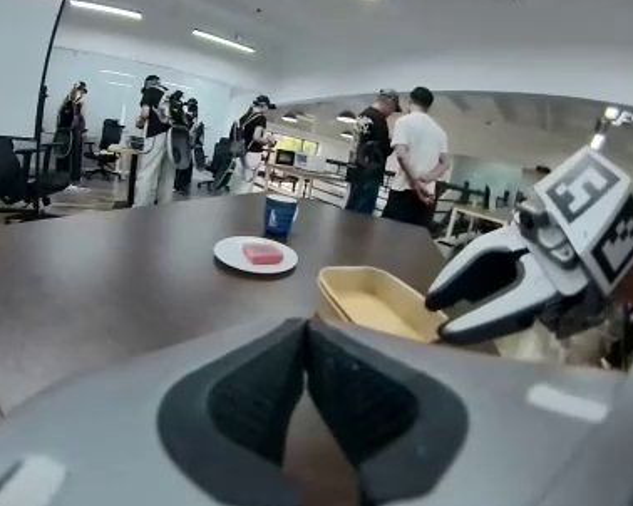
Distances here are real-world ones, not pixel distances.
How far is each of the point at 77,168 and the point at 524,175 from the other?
7313mm

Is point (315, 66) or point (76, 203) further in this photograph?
point (315, 66)

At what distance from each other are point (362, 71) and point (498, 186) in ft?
10.365

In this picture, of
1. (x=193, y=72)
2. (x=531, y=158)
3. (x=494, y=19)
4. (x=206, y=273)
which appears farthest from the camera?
(x=193, y=72)

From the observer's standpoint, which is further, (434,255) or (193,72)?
(193,72)

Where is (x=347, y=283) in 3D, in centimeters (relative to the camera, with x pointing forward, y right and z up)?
(38.5, 4.6, -4.7)

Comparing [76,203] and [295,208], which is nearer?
[295,208]

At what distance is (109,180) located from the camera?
12.009ft

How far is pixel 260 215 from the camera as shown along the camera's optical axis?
29.69 inches

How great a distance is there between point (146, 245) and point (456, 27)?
4.212 meters

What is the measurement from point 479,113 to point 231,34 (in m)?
5.433

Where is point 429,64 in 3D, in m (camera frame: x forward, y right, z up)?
(2.779, 1.678, 2.574)

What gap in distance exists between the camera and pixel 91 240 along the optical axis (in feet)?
1.152

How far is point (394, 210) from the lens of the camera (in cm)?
202.0

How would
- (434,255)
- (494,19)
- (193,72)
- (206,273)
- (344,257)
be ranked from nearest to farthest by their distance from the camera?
(206,273), (344,257), (434,255), (494,19), (193,72)

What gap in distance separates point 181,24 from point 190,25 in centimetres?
18.4

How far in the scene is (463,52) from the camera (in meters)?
2.422

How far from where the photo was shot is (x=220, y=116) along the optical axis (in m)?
4.823

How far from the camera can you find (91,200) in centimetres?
265.1

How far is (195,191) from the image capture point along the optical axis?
424.9cm

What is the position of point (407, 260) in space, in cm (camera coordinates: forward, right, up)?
(64.6, 23.5, -2.4)

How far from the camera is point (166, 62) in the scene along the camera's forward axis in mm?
3659

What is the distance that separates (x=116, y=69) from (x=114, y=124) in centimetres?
112.1
